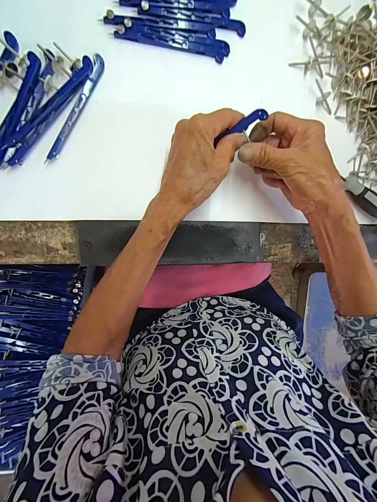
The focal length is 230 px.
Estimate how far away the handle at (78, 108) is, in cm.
24.8
